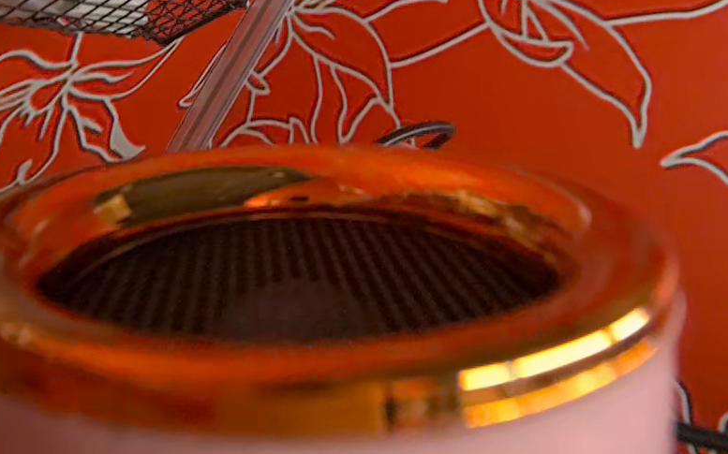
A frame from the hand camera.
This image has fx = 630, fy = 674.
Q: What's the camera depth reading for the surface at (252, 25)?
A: About 74.5 cm
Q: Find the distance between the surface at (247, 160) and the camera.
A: About 10.3 cm
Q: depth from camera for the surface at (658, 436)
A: About 7.2 cm
